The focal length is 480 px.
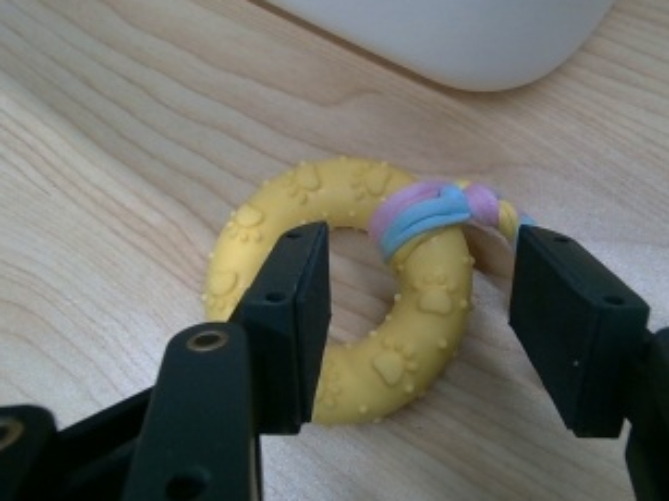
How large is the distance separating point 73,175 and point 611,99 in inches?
6.90

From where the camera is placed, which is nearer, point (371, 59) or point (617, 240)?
point (617, 240)

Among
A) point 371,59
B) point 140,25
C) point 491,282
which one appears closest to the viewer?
point 491,282

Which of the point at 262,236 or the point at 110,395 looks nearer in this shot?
the point at 262,236

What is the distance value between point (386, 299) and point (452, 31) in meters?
0.072

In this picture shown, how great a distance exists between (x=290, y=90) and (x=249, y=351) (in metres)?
0.114

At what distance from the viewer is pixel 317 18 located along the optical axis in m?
0.151

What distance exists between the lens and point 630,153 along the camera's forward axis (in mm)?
130

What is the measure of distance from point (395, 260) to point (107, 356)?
93mm

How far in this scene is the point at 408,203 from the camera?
106 mm

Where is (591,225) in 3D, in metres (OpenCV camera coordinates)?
(0.073, -0.007, 0.127)

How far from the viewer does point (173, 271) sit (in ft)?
0.486

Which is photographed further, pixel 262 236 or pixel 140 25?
pixel 140 25

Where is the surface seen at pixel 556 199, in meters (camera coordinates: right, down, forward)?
(0.064, -0.015, 0.131)

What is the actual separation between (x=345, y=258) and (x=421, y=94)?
0.195ft

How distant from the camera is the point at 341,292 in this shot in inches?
5.30

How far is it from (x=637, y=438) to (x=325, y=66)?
139mm

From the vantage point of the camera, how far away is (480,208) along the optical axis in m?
0.097

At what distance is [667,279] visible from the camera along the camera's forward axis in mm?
118

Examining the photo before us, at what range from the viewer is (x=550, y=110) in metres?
0.139

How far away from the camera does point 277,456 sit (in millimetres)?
126

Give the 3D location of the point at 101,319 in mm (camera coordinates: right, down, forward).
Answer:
(-69, 20, 148)

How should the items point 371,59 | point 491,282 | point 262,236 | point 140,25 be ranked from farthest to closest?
point 140,25 → point 371,59 → point 491,282 → point 262,236
